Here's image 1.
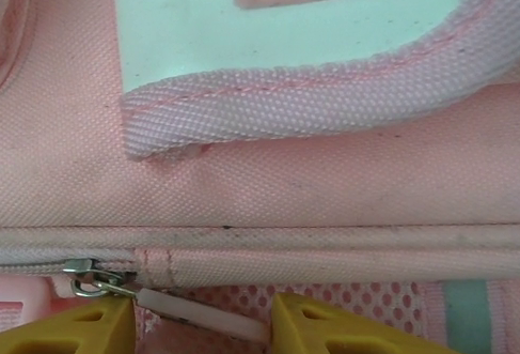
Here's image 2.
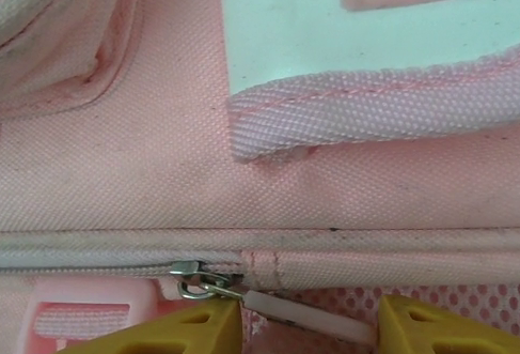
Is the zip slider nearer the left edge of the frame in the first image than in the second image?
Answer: Yes.
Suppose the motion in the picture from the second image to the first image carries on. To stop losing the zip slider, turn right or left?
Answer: Left.
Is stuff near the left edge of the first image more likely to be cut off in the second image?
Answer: No.
